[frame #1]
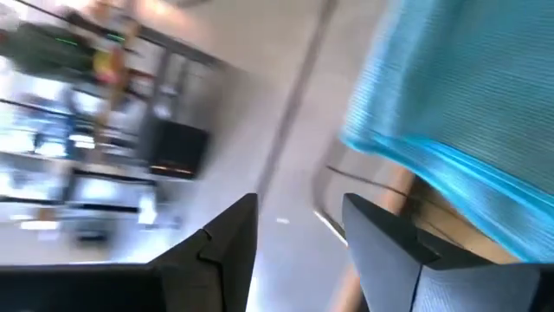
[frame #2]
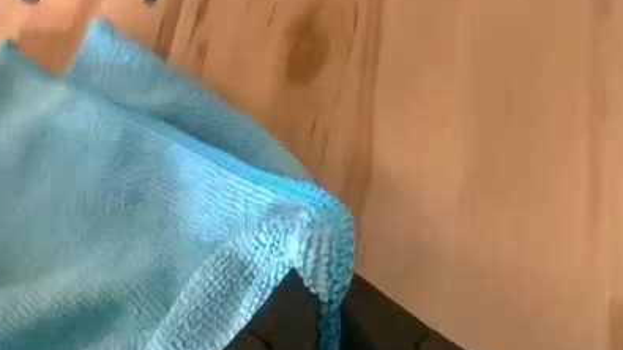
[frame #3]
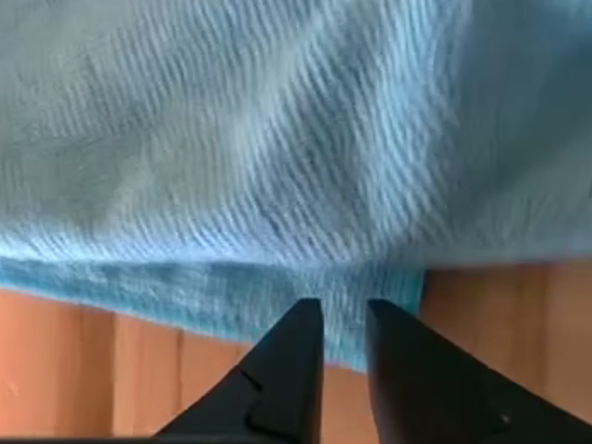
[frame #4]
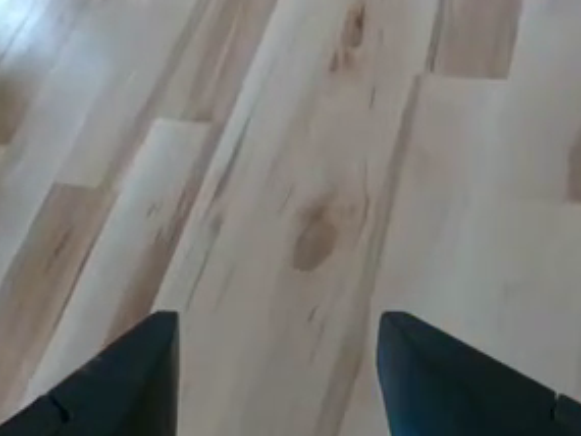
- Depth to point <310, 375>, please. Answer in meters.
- roughly 0.3 m
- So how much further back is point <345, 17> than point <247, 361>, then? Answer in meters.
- roughly 0.1 m
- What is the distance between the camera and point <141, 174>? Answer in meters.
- roughly 0.3 m
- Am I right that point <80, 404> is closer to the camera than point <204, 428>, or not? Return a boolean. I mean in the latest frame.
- true
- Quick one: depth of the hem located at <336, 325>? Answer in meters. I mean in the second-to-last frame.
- roughly 0.1 m
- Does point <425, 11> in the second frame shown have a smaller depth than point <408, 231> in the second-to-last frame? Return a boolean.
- false
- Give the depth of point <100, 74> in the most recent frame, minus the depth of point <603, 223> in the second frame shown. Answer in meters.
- 0.2 m
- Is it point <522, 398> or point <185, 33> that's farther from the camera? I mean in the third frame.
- point <185, 33>
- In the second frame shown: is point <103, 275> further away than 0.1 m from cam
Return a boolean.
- true
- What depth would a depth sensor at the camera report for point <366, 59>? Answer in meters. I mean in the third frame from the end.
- roughly 0.2 m
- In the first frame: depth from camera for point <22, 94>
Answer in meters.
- roughly 2.4 m
